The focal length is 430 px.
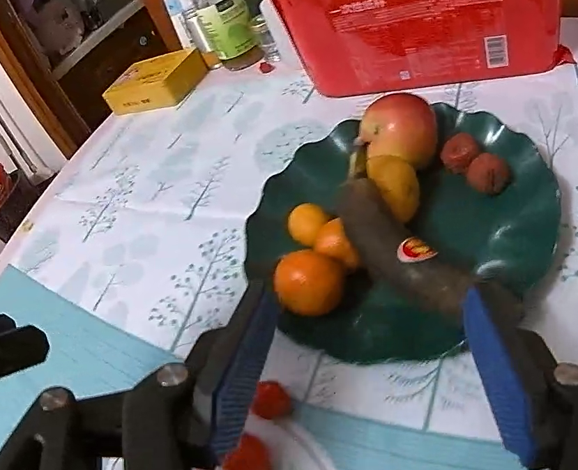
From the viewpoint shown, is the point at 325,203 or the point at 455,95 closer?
the point at 325,203

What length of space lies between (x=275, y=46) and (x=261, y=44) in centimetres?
2.7

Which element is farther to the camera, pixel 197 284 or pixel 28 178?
pixel 28 178

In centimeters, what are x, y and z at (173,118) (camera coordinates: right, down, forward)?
(-17.8, -16.7, 60.8)

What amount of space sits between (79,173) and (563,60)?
696 mm

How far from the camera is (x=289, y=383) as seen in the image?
28.2cm

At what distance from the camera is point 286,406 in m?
0.26

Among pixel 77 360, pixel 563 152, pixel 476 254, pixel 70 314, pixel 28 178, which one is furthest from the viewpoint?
pixel 28 178

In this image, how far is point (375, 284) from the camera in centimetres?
29.5

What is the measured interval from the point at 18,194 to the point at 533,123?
5.118ft

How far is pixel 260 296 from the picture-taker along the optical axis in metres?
0.12

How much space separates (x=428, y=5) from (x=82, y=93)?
1.39 metres

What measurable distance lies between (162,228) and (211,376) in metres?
0.38

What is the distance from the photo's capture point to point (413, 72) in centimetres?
40.7

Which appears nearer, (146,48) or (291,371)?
(291,371)

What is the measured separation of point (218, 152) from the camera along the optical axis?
0.50 metres

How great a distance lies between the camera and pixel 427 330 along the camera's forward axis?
24.7 cm

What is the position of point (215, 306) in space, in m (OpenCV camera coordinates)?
(-0.062, 0.060, 0.349)

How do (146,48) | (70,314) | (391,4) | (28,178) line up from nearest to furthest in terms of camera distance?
1. (391,4)
2. (70,314)
3. (28,178)
4. (146,48)

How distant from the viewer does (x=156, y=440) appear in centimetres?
7.0

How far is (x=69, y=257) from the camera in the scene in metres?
0.49

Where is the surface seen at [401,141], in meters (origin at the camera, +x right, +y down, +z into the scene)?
(0.085, -0.071, 0.311)

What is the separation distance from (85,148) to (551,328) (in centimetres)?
73.3
